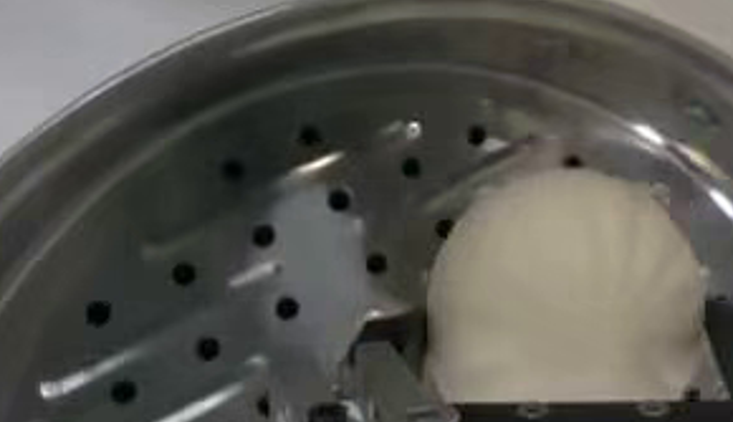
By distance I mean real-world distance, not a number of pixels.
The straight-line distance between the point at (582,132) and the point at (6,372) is 17.7 centimetres.
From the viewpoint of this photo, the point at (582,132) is 25.6 centimetres away.
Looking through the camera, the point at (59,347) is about 25.8 centimetres away.
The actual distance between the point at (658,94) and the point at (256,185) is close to 12.4 centimetres.
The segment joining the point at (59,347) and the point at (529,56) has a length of 15.6 centimetres.
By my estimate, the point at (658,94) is 22.6 centimetres from the camera.
